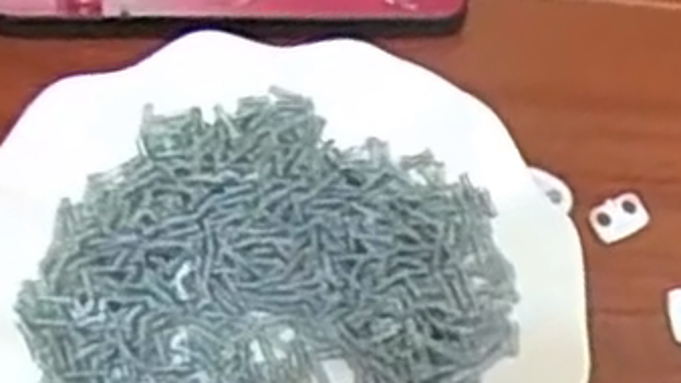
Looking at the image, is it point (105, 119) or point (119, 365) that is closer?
point (119, 365)

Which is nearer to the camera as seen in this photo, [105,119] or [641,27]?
[105,119]

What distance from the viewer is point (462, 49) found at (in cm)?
45.1

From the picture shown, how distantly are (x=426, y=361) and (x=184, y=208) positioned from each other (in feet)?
0.28

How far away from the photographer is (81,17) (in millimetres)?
441

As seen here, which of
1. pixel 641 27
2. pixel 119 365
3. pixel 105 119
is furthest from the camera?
pixel 641 27

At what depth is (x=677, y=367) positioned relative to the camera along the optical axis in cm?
38.5

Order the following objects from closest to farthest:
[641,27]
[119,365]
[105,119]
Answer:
[119,365] → [105,119] → [641,27]

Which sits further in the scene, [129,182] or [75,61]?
[75,61]

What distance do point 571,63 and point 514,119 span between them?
1.29 inches

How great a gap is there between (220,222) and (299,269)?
0.090 feet

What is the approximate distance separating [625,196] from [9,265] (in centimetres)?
19.3

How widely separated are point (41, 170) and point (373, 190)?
0.10 m

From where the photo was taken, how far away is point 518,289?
378 millimetres

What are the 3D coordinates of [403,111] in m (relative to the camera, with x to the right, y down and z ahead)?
(0.020, -0.025, 0.412)

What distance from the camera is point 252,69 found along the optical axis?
420 mm

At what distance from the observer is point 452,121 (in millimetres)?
409

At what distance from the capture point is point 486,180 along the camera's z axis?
15.70 inches

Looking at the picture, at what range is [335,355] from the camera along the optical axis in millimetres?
378

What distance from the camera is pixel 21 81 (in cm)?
43.3

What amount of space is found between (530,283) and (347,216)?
0.06 m

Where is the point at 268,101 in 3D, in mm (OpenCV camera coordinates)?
(-23, -29, 413)

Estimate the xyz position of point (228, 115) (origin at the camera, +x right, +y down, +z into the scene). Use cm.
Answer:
(-3.5, -2.4, 40.9)
